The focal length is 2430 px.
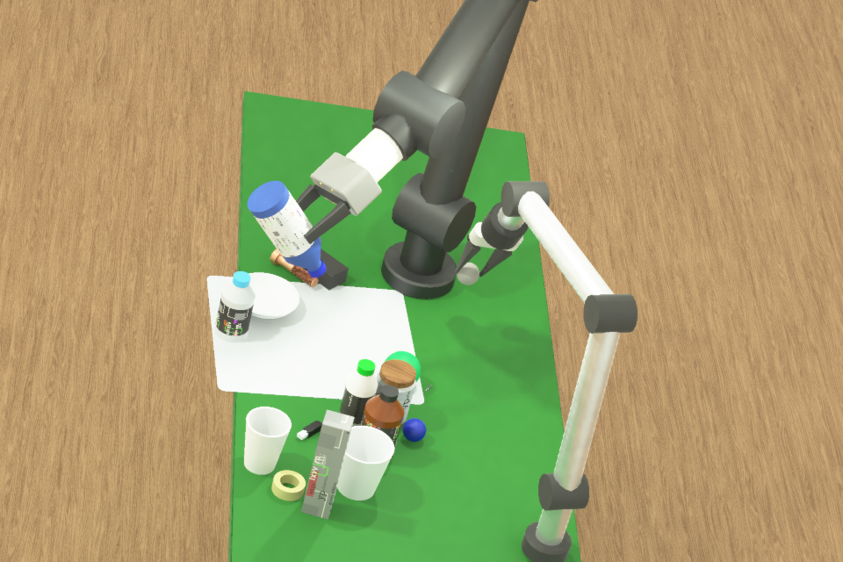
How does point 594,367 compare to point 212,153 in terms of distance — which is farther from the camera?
point 212,153

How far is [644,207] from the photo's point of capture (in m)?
6.290

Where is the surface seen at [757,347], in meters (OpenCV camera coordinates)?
(0.818, 0.162, 5.912)

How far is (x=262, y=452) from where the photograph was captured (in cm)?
392.9

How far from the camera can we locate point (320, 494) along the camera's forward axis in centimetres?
388.7

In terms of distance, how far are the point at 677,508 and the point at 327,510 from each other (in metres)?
1.644

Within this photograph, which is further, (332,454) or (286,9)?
(286,9)

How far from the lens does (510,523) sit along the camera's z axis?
13.117 feet

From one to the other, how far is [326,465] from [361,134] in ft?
3.686

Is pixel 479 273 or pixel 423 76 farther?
pixel 479 273

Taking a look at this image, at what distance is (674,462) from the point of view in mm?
5501

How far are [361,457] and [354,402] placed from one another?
4.43 inches

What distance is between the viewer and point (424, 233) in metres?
4.355

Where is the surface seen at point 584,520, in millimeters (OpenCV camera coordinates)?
(355, 521, 5282)

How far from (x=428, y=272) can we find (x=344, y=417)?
25.81 inches

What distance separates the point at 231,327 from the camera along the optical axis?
419.7 cm

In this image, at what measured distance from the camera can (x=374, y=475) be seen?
392.7cm
